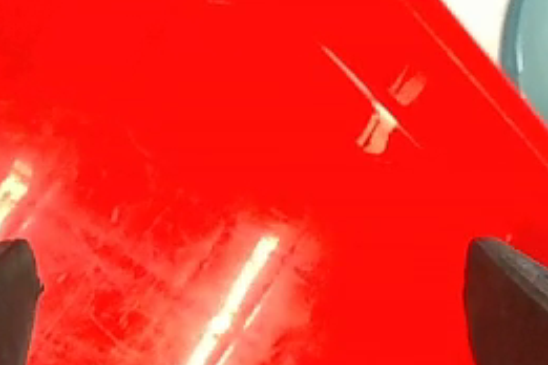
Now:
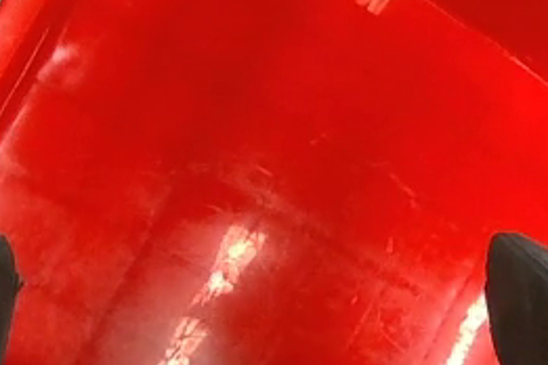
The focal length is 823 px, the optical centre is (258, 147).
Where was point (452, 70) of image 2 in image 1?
[317, 92]
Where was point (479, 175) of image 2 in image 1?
[337, 203]
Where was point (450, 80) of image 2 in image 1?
[314, 103]
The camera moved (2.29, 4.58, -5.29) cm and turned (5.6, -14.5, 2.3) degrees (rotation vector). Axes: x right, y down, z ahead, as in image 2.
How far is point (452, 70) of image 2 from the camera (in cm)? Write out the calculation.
Same point in image 1: (317, 92)
Lens distortion: small
Corrected for the turn = (317, 92) rotated by (-5.6, 14.5, -2.3) degrees = (534, 165)
Disparity in y = 165 − 70 = 95 px
Pixels from centre = 165 − 147 = 18 px
Depth = (focal length × move down − pixels from centre × move ahead) ÷ disparity = (823 × 4.58 − 18 × (-5.29)) ÷ 95 = (3769.34 − (-95.22)) ÷ 95 = 3864.56 ÷ 95 = 40.7 cm
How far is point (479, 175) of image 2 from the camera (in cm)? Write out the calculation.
Same point in image 1: (337, 203)
Lens distortion: small
Corrected for the turn = (337, 203) rotated by (-5.6, 14.5, -2.3) degrees = (564, 283)
Disparity in y = 283 − 175 = 108 px
Pixels from centre = 283 − 147 = 136 px
Depth = (focal length × move down − pixels from centre × move ahead) ÷ disparity = (823 × 4.58 − 136 × (-5.29)) ÷ 108 = (3769.34 − (-719.44)) ÷ 108 = 4488.78 ÷ 108 = 41.6 cm
